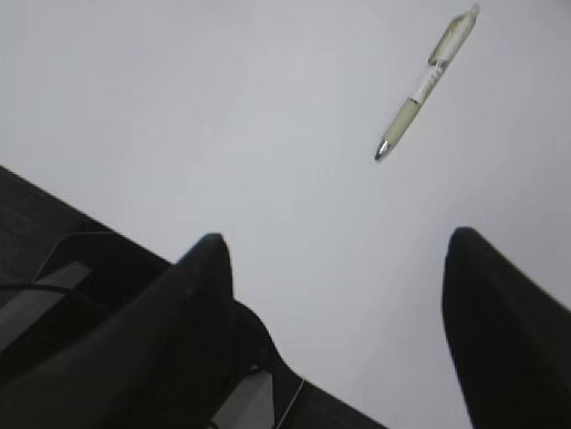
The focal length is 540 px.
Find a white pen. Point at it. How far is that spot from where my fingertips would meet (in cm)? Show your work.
Where the fingertips would meet: at (340, 273), depth ≈ 12.1 cm
White pen: at (429, 79), depth ≈ 40.8 cm
Ahead = object depth - fingertip depth = 40.8 - 12.1 = 28.7 cm
Right of the fingertips ≈ 6.4 cm
Down from the fingertips ≈ -8.5 cm
Total distance = sqrt(ahead^2 + right^2 + down^2) = sqrt(28.7^2 + 6.4^2 + (-8.5)^2) = 30.6 cm
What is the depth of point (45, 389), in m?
0.066
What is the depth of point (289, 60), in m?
0.418
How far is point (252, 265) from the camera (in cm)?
40.2
